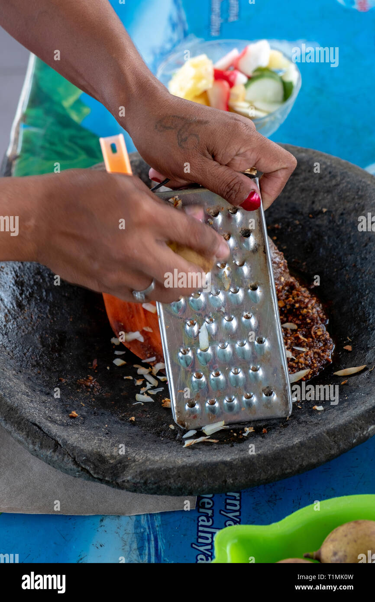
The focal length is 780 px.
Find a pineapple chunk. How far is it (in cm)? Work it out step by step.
Pixel: (192, 78)
Endpoints: (174, 94), (211, 61)
Apparent size = √((211 - 174)² + (94 - 61)²) = 50 px
Actual size ≈ 5.2 cm
Depth = focal length × actual size / apparent size = 780 × 5.2 / 50 = 81.1 cm
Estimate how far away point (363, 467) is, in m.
0.584
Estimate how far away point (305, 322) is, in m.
0.630
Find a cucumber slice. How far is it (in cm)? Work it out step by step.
Pixel: (265, 88)
Endpoints: (246, 91), (282, 85)
Apparent size = √((282 - 246)² + (91 - 85)²) = 36 px
Actual size ≈ 3.8 cm
Depth = focal length × actual size / apparent size = 780 × 3.8 / 36 = 82.3 cm
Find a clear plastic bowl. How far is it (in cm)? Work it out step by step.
Pixel: (217, 54)
Endpoints: (180, 47), (294, 103)
Apparent size = √((294 - 180)² + (103 - 47)²) = 127 px
Actual size ≈ 14.1 cm
Depth = focal length × actual size / apparent size = 780 × 14.1 / 127 = 86.6 cm
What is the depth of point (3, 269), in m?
0.638
